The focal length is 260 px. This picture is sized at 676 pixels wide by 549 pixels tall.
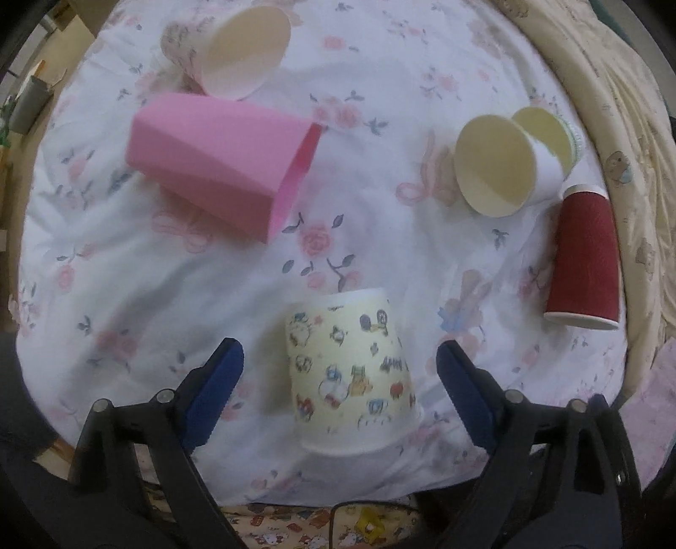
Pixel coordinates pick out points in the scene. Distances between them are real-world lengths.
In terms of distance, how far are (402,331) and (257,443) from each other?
123 mm

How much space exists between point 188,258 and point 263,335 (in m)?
0.064

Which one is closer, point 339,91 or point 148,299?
point 148,299

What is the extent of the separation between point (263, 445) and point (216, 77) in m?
0.227

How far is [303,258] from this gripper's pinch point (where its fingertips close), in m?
0.052

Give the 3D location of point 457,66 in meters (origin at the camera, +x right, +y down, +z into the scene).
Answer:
(0.113, -0.197, 0.173)

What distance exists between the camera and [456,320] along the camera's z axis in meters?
0.168

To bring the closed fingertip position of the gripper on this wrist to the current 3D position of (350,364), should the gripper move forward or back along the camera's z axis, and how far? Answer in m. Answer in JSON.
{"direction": "back", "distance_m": 0.030}

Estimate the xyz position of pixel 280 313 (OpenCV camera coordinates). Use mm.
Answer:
(-35, 25, 148)

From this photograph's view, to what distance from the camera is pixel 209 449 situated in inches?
5.04

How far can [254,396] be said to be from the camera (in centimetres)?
14.1

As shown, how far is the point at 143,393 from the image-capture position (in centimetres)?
12.4

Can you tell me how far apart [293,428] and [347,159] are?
17.7 centimetres

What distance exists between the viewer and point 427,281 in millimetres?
166

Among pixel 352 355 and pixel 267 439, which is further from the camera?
pixel 267 439

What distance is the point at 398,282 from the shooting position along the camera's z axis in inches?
6.45

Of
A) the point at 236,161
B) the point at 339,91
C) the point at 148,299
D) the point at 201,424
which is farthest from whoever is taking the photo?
the point at 339,91

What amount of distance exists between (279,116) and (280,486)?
0.219m

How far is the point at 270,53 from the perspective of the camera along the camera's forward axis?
4.77 inches

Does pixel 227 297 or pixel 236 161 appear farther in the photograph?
pixel 227 297

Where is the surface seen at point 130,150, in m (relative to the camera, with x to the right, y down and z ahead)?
(-0.109, -0.063, 0.091)

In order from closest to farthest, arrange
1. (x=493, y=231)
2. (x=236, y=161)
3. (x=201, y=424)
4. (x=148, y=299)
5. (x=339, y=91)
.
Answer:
(x=201, y=424) < (x=236, y=161) < (x=148, y=299) < (x=339, y=91) < (x=493, y=231)

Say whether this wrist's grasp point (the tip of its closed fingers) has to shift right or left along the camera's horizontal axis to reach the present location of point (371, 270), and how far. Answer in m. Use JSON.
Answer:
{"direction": "right", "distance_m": 0.020}

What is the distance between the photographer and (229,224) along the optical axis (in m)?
0.139

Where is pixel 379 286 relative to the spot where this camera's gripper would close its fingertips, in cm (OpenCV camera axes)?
(2.5, -2.5, 3.1)

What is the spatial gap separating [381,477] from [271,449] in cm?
8.9

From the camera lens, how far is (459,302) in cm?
16.9
